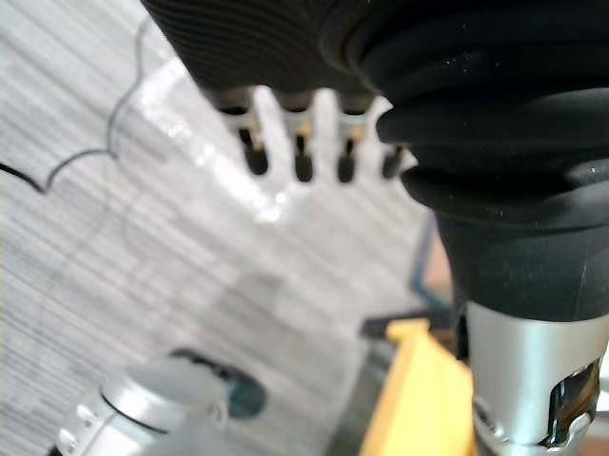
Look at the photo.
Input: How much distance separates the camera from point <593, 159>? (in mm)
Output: 51
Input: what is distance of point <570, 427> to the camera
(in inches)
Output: 3
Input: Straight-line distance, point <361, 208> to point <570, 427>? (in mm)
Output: 697
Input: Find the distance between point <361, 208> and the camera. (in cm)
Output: 76
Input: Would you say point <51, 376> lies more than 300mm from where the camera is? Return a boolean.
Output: True
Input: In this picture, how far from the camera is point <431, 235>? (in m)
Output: 0.76
